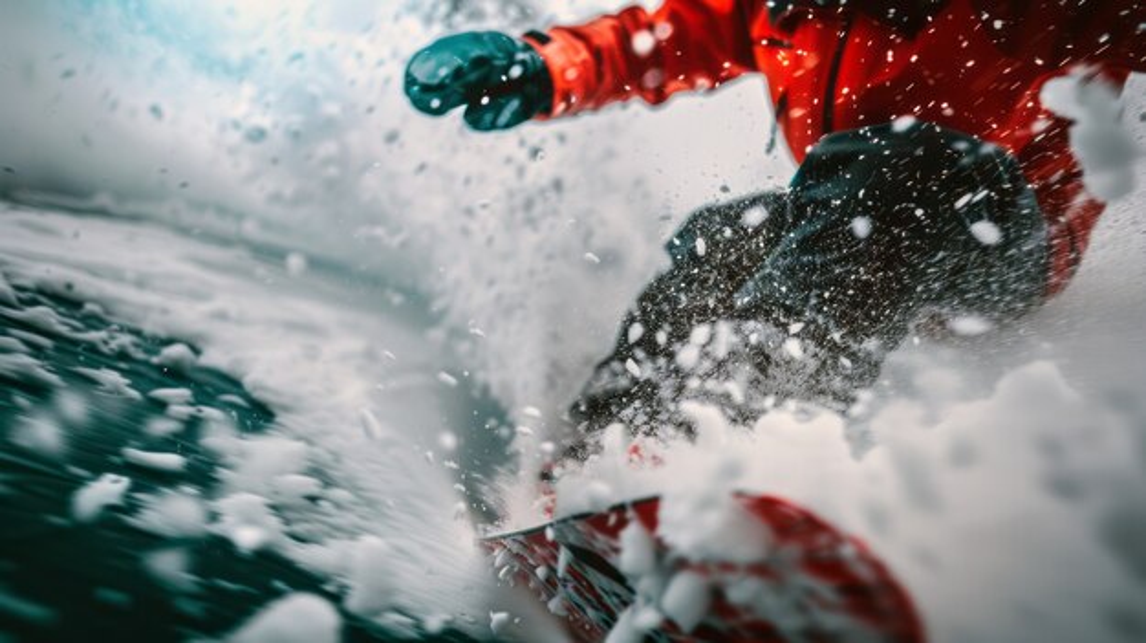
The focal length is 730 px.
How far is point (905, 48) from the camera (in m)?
0.917
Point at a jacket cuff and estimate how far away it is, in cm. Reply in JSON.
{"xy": [562, 70], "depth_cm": 116.9}
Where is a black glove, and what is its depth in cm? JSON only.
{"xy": [480, 79], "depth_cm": 112.7}
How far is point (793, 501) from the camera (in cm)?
50.4
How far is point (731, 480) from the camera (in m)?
0.523
